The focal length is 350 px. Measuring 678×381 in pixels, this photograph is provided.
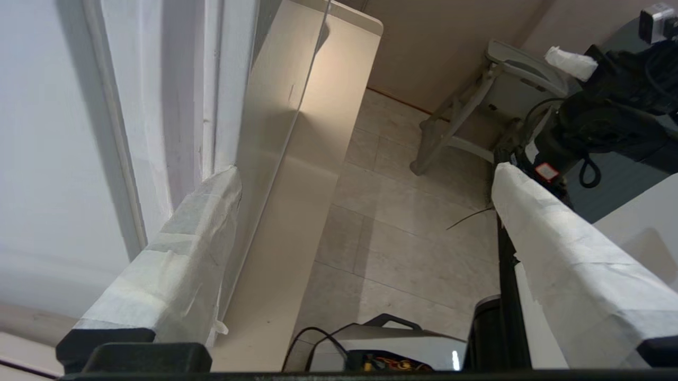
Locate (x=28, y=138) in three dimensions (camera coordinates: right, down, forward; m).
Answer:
(-0.121, -0.022, 0.136)

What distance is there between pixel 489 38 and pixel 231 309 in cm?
177.6

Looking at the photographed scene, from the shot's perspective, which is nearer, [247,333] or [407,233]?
[247,333]

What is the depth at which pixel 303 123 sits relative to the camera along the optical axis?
0.56 m

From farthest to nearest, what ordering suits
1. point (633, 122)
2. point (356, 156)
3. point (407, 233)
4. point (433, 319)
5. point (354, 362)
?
point (356, 156), point (407, 233), point (433, 319), point (354, 362), point (633, 122)

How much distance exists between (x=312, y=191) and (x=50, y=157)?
0.34 meters

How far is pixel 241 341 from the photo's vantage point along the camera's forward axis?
12.77 inches

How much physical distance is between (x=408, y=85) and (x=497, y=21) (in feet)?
1.73

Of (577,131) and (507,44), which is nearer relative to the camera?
(577,131)

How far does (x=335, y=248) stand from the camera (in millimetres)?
1334

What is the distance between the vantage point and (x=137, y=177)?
152 millimetres

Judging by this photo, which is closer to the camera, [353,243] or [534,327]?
[534,327]

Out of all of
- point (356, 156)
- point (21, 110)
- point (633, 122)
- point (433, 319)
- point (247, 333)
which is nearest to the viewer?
point (21, 110)

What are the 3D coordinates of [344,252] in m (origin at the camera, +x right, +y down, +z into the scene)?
(0.025, 0.230, 1.341)

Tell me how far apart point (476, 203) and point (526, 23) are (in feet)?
2.90

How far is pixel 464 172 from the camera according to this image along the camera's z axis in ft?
6.36

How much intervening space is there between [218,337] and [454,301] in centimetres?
126.8

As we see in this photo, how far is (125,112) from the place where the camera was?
0.13 m

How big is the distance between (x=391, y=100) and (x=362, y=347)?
4.990 ft

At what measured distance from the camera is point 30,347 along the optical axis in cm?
25.4

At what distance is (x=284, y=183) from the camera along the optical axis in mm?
464

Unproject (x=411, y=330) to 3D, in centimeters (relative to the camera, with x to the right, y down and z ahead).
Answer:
(22.6, 41.8, 104.2)

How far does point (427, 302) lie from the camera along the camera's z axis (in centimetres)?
135.3
